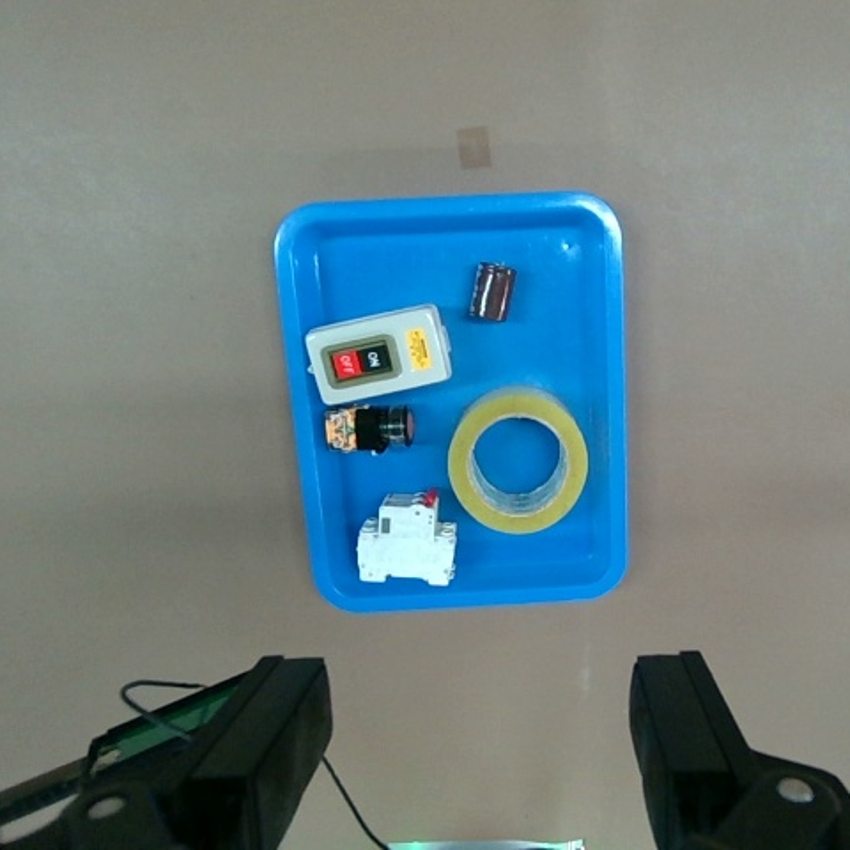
<question>If claim one is that the tape is narrower than the blue tray at (351, 257) and claim two is that the tape is wider than the blue tray at (351, 257), which is mistaken, claim one or claim two?</question>
<answer>Claim two.</answer>
<question>Is it false that the blue tray at (351, 257) is smaller than the tape in real life?</question>
<answer>Yes.</answer>
